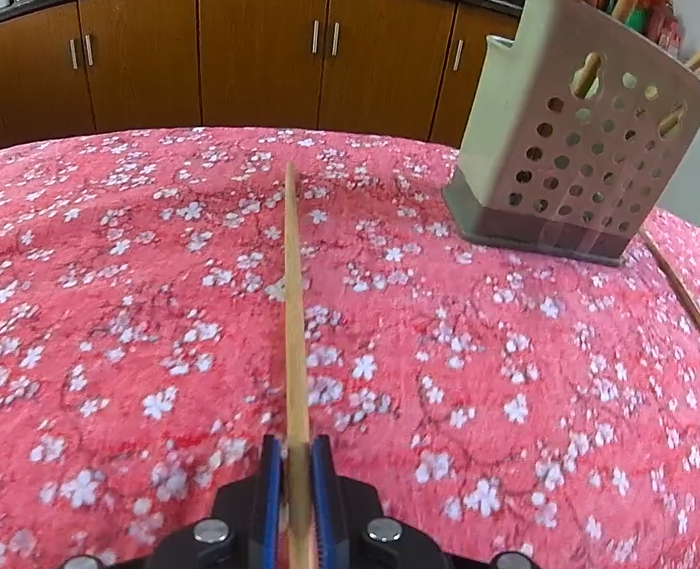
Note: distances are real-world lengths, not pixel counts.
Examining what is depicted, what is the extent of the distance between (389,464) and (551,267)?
0.535 feet

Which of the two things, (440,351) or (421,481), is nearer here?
(421,481)

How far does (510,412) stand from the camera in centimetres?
14.9

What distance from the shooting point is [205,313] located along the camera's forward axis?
0.160 m

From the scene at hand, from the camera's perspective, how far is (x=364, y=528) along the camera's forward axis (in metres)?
0.071

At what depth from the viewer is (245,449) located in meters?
0.122

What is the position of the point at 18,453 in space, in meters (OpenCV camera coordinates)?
(-0.111, 0.054, 0.101)

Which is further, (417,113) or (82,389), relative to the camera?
(417,113)

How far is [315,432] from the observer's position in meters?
0.130

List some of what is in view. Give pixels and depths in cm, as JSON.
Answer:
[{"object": "grey perforated utensil holder", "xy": [578, 154], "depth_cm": 19.3}, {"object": "red floral tablecloth", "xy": [22, 346], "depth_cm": 13.2}, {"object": "wooden chopstick", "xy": [296, 312], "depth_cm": 15.4}]

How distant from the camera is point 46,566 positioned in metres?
0.078

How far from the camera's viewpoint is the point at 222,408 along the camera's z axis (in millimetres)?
131

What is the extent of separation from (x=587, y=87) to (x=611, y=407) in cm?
14.8

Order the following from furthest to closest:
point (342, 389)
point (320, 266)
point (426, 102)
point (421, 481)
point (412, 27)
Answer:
point (426, 102) → point (412, 27) → point (320, 266) → point (342, 389) → point (421, 481)

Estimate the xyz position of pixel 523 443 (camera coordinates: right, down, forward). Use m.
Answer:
(0.067, 0.056, 0.140)

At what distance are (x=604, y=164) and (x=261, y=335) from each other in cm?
20.1

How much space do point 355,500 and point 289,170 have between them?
0.200 metres

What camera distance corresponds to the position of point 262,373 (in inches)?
5.69
